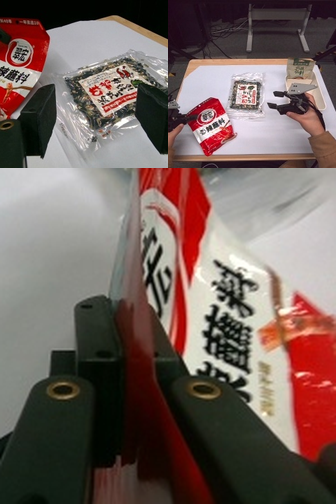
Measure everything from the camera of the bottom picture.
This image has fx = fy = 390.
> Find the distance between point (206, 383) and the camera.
3.3 inches
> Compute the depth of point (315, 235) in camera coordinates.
11.9 inches
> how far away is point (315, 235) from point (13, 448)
11.3 inches
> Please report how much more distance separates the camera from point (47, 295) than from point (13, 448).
4.8 inches
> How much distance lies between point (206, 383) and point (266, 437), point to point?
0.7 inches
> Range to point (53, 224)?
7.9 inches
